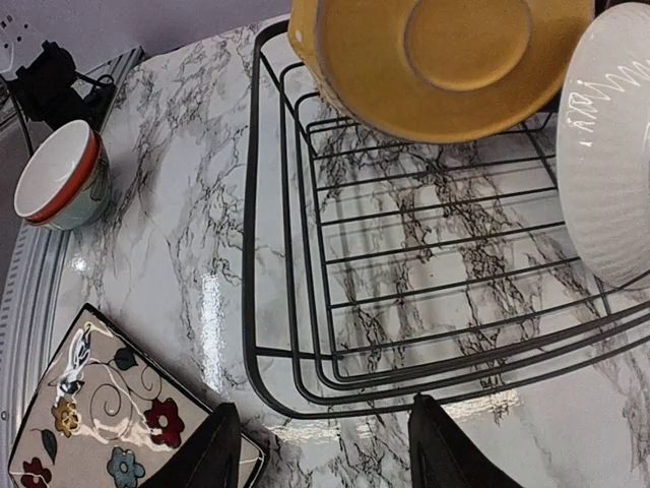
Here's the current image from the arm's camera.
| fingertip plane to the yellow plate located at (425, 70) | 13.7 cm |
| tool-frame planar fingertip move to the yellow plate | right by 5.8 cm, up by 9.6 cm |
